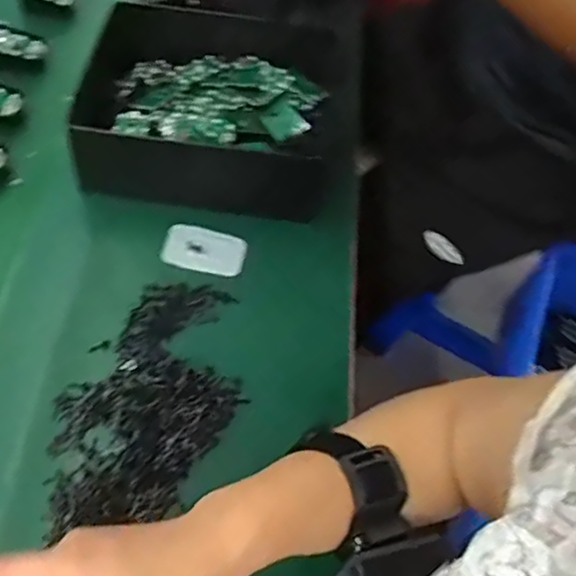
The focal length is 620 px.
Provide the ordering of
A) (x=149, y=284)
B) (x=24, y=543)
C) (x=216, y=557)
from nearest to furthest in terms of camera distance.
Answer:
(x=216, y=557) < (x=24, y=543) < (x=149, y=284)

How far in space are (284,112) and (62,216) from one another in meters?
0.241

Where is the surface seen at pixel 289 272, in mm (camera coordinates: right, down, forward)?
(-1, -15, 565)

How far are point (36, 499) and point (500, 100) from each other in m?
0.639

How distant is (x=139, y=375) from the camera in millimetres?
481

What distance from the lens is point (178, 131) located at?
1.778 feet

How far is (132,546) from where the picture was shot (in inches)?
11.91

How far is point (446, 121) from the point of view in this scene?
746 mm

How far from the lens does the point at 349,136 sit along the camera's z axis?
0.653 m

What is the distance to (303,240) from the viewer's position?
572mm

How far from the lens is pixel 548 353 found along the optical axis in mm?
836

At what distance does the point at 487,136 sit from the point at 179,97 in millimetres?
371

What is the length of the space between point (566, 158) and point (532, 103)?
78mm

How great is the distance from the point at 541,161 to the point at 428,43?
0.187 meters

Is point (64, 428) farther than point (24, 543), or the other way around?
point (64, 428)

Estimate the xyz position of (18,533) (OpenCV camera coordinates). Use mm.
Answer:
(-186, 168, 411)

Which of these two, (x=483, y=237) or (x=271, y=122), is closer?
(x=271, y=122)

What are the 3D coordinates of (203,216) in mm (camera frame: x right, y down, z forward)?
(-80, -67, 564)

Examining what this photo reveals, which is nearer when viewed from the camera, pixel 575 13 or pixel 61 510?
pixel 61 510

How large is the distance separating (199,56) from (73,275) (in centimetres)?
27.4

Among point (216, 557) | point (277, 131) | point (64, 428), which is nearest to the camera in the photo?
point (216, 557)

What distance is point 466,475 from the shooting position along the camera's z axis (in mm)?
384

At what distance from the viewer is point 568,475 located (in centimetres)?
24.2
